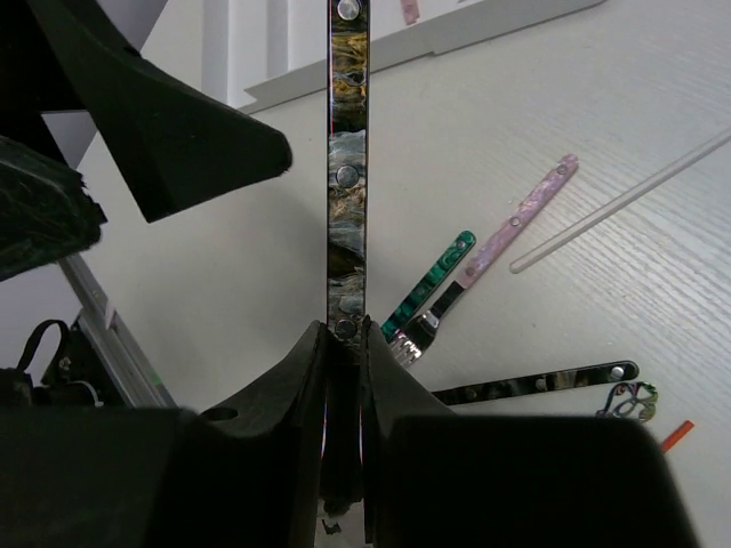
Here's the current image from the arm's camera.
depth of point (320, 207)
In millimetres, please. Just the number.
398

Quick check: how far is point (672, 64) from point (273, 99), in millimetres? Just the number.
318

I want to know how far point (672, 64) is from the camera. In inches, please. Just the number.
11.1

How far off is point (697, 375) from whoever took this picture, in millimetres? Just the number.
261

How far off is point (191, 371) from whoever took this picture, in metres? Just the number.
0.453

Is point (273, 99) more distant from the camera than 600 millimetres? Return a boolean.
false

